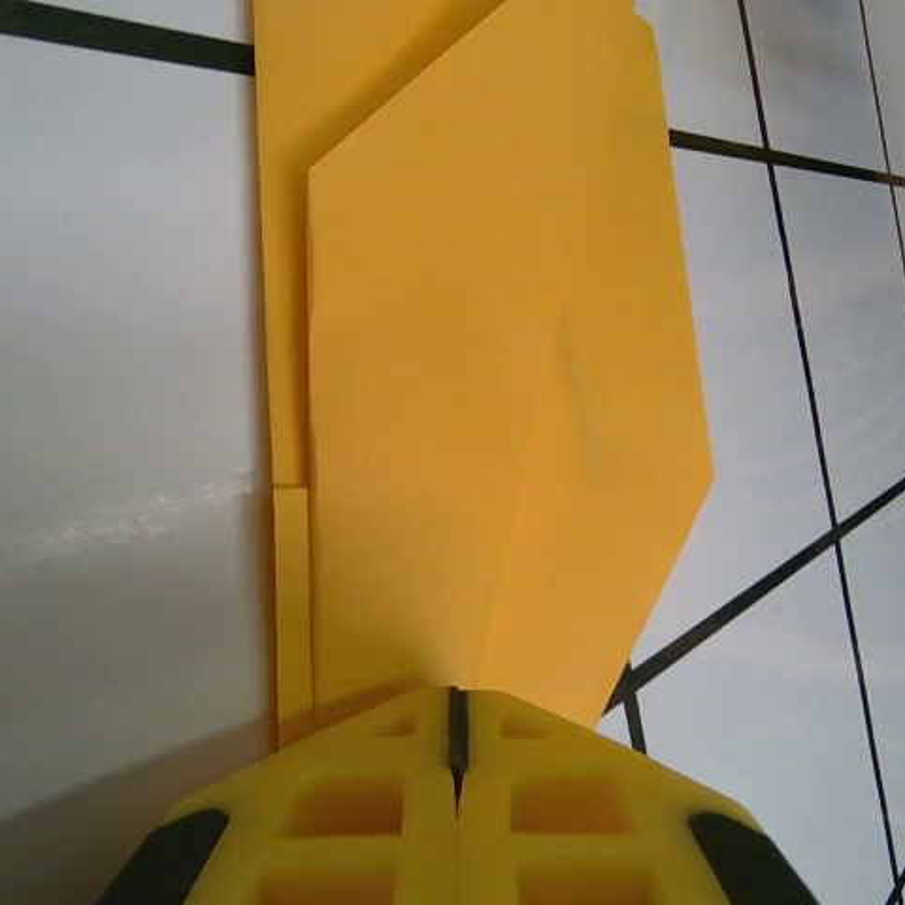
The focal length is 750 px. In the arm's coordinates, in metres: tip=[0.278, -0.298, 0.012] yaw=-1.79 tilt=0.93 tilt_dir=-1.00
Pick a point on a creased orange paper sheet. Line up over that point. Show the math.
Creased orange paper sheet: at (491, 451)
Spot straight below the gripper: (420, 719)
Offset right in the image ≈ 0.008 m
Offset up in the image ≈ 0.037 m
Image right, in the arm's axes = (cos(yaw), sin(yaw)) = (cos(-1.79), sin(-1.79)) = (-0.217, -0.976)
Image up, in the arm's axes = (-sin(yaw), cos(yaw)) = (0.976, -0.217)
Move = offset right × image right + offset up × image up = 0.008 × (-0.217, -0.976) + 0.037 × (0.976, -0.217) = (0.034, -0.016) m
Target = tip + move = (0.278, -0.298) + (0.034, -0.016) = (0.312, -0.314) m
Distance to move = √(0.034² + (-0.016)²) = 0.038 m
Lined up before moving (within 0.02 m)? 0.038 ≥ 0.02, so no
